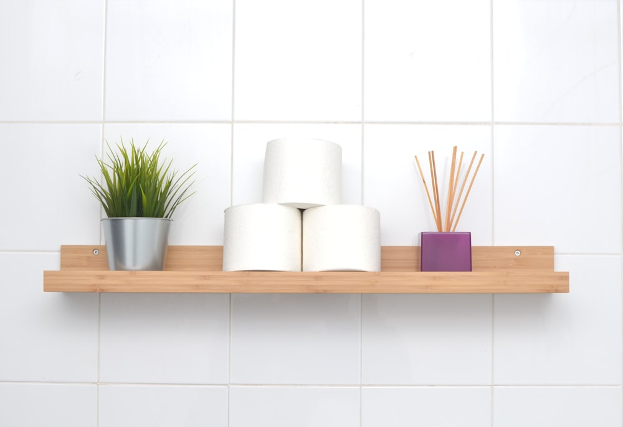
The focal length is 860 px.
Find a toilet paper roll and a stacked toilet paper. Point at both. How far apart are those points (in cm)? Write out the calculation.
Toilet paper roll: pixel (303, 172), depth ~ 121.5 cm
Stacked toilet paper: pixel (301, 217), depth ~ 125.0 cm
Offset in the image plane ~ 6.2 cm
Depth offset = 125.0 - 121.5 = 3.5 cm
Straight-line distance = sqrt(offset in the image plane**2 + depth offset**2) = sqrt(6.2**2 + 3.5**2) = 7.1 cm
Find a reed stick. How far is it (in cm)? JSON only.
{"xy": [450, 190], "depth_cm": 128.8}
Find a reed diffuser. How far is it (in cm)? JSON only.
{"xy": [447, 217], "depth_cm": 127.8}
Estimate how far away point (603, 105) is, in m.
1.340
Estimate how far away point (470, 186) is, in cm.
129.8
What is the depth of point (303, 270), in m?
1.236
